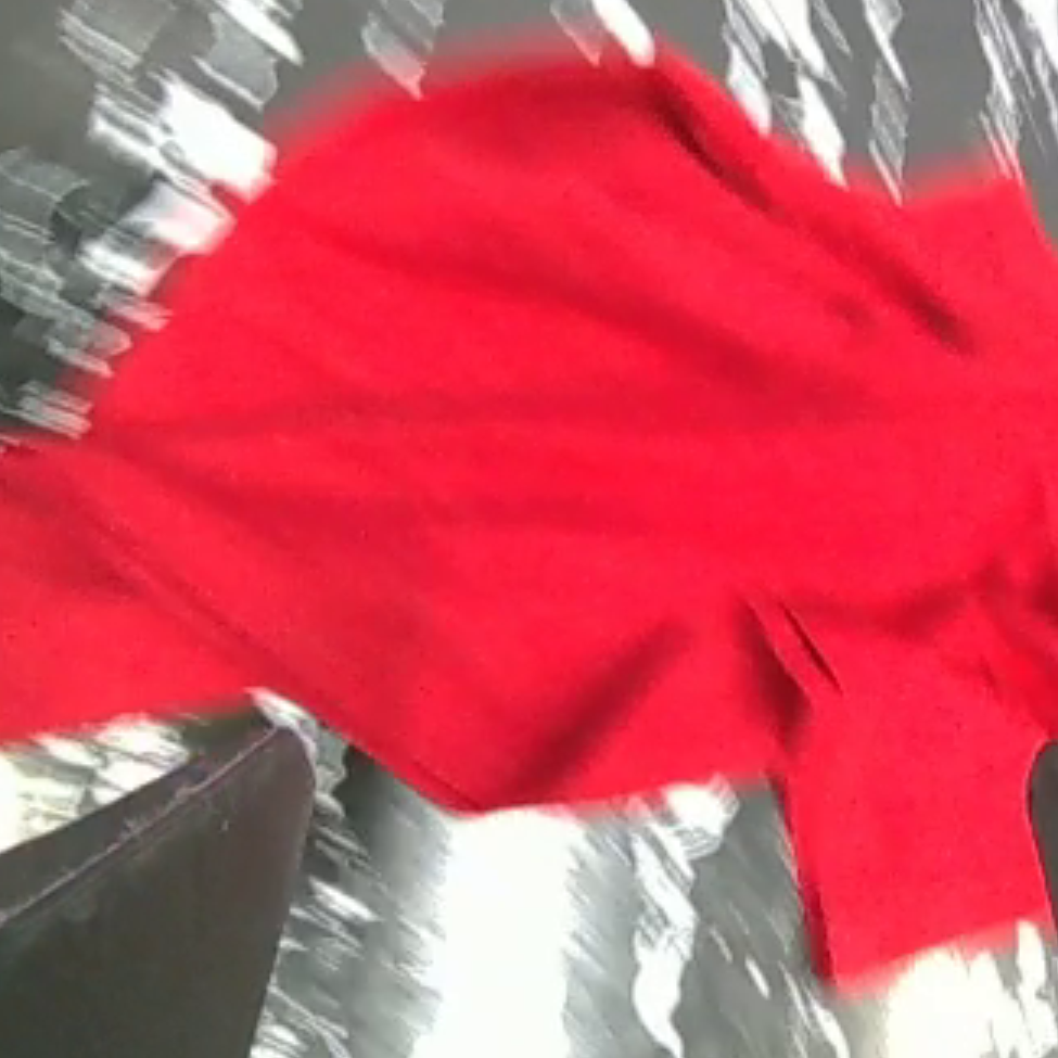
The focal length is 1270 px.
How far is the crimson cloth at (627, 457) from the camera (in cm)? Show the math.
Real span ≈ 22.3 cm
Endpoints: (574, 800), (689, 67)
Apparent span = sqrt((689 - 574)^2 + (800 - 67)^2) = 742 px
Distance from the camera = focal length * real span / apparent span = 1270 * 22.3 / 742 = 38.2 cm
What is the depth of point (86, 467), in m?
0.31
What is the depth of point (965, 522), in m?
0.39
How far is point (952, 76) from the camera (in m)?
0.43
